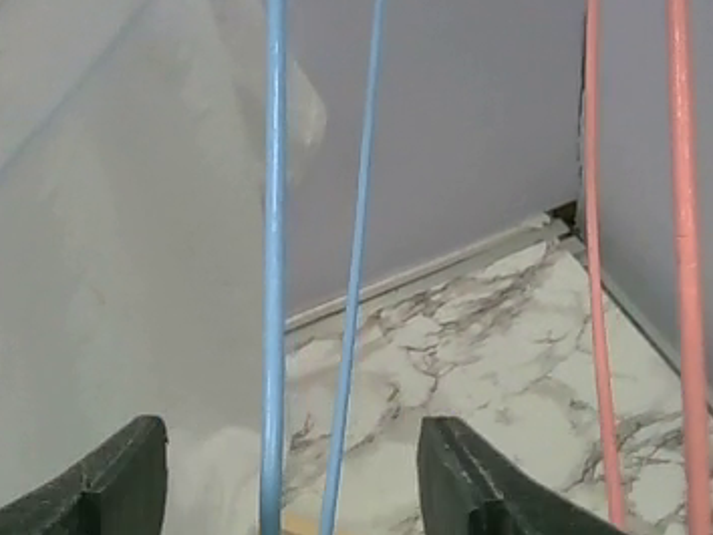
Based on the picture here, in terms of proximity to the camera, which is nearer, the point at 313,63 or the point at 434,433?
the point at 434,433

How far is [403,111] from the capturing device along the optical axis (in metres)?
0.678

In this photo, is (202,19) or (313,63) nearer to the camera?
(202,19)

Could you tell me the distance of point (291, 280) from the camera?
74.7 centimetres

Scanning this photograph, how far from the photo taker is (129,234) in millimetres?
429

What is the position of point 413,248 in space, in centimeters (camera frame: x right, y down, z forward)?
(5.5, -1.7, 78.1)

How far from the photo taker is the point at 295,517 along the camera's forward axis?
576mm

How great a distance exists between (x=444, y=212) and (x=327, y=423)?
0.234 m

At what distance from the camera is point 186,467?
22.38 inches

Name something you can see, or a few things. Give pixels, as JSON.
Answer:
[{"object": "empty blue hanger", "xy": [274, 250]}, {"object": "pink hanger", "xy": [683, 250]}]

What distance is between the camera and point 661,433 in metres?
0.620

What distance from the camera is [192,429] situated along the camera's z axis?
0.570 meters

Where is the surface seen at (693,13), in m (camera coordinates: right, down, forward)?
(0.229, -0.173, 0.560)

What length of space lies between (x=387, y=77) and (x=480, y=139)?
123mm

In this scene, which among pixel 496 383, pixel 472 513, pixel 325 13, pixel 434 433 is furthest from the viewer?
pixel 496 383

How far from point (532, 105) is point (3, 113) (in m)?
0.505

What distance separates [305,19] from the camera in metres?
0.593

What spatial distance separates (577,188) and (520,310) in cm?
16.6
